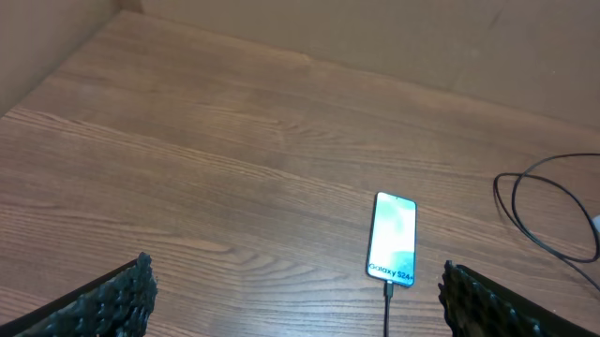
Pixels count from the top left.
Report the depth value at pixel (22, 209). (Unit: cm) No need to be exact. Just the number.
45
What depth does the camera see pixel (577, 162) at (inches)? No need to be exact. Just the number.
28
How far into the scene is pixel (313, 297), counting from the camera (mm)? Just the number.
442
